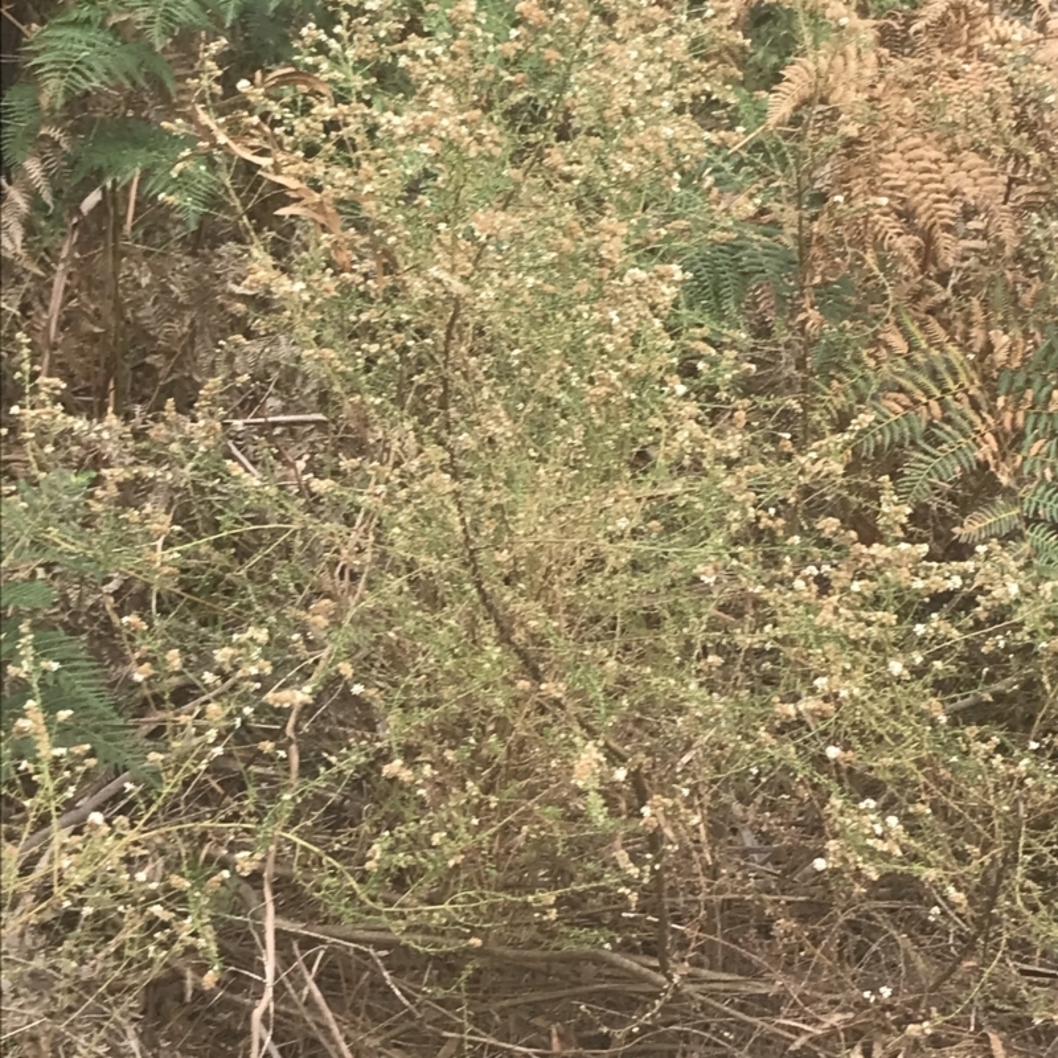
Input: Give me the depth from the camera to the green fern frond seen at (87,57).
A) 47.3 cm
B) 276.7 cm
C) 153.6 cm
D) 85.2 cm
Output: B
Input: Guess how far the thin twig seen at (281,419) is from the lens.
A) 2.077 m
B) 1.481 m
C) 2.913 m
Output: C
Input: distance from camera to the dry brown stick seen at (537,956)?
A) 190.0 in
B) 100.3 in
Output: B
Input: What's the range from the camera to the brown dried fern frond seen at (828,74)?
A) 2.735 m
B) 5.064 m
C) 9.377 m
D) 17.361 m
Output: A
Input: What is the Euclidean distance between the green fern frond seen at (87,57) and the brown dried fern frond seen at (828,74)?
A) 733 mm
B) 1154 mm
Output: B
